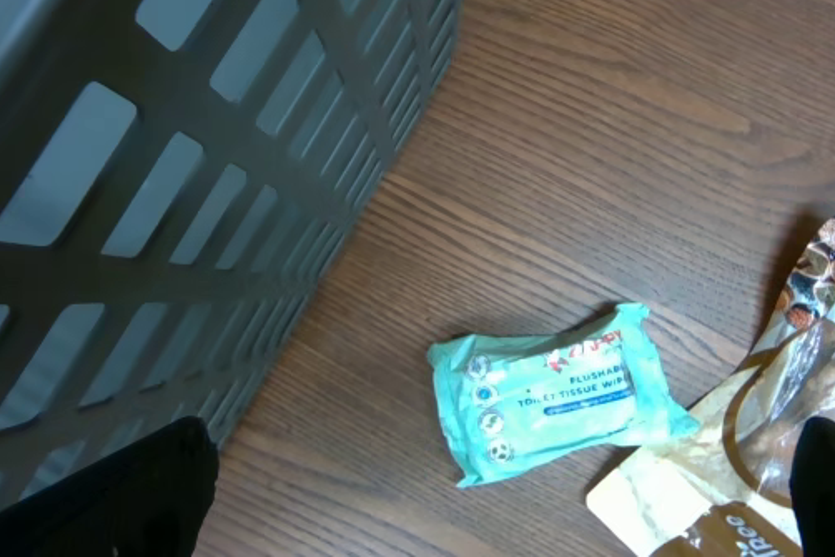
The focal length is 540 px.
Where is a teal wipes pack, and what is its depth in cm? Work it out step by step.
Position in the image: (549, 396)
Edge pixels: (439, 418), (659, 366)
Size in pixels = √((659 − 439)² + (418 − 366)²) = 226 px
Physical size ≈ 11.9 cm
Depth = focal length × physical size / size in pixels = 540 × 11.9 / 226 = 28.4 cm
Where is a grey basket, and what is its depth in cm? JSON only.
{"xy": [187, 93], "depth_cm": 11.0}
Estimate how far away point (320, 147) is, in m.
0.19
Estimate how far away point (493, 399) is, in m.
0.28
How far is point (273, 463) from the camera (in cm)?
30.1
